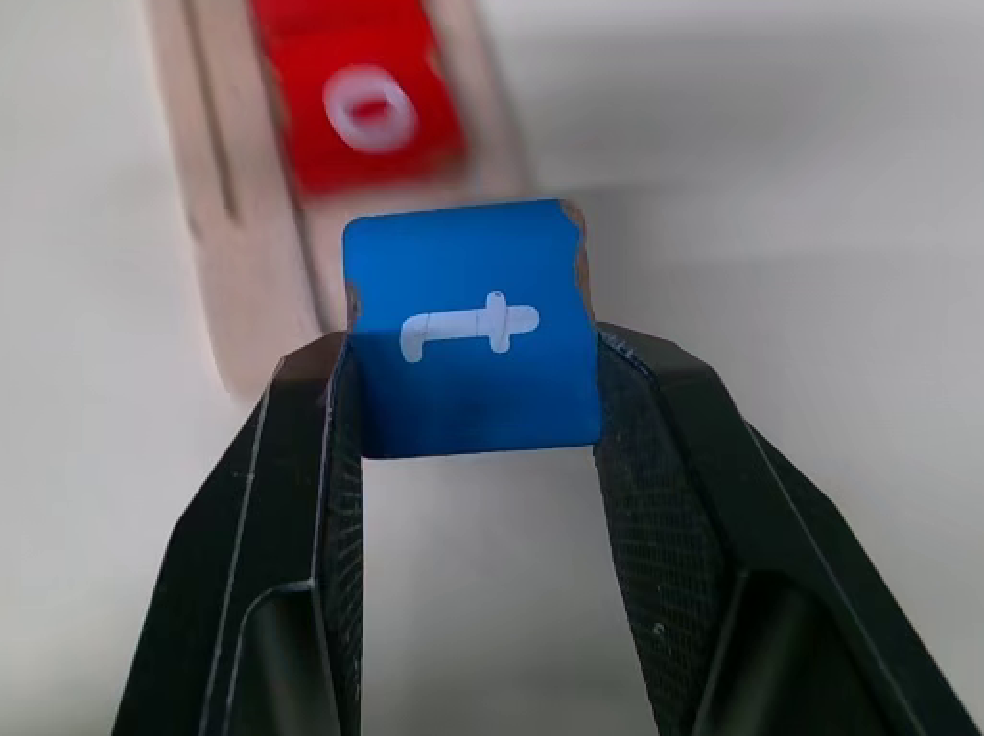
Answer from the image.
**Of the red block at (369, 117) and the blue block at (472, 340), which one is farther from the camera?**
The red block.

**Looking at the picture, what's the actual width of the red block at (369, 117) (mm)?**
Approximately 32 mm.

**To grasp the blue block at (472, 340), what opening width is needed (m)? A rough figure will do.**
Approximately 0.03 m.

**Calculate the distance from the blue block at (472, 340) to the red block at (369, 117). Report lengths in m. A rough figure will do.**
Approximately 0.07 m.

